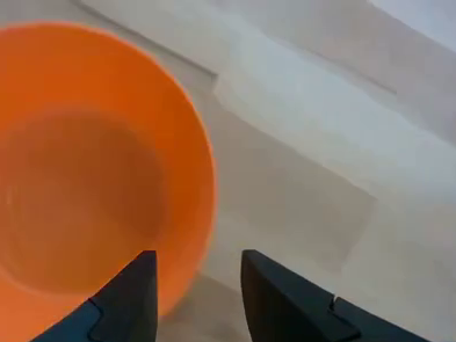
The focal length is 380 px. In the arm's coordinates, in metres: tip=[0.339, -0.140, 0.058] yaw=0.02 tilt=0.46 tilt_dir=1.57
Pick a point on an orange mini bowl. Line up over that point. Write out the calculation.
Orange mini bowl: at (41, 166)
Spot straight below the gripper: (200, 264)
Error right in the image ≈ -0.071 m
Error up in the image ≈ 0.042 m
Image right, in the arm's axes = (cos(yaw), sin(yaw)) = (cos(0.02), sin(0.02)) = (1.000, 0.020)
Image up, in the arm's axes = (-sin(yaw), cos(yaw)) = (-0.020, 1.000)
Move = error right × image right + error up × image up = -0.071 × (1.000, 0.020) + 0.042 × (-0.020, 1.000) = (-0.072, 0.041) m
Target = tip + move = (0.339, -0.140) + (-0.072, 0.041) = (0.267, -0.099) m
Distance to move = √((-0.072)² + 0.041²) = 0.083 m
Lined up before the move (within 0.02 m)? 0.083 ≥ 0.02, so no
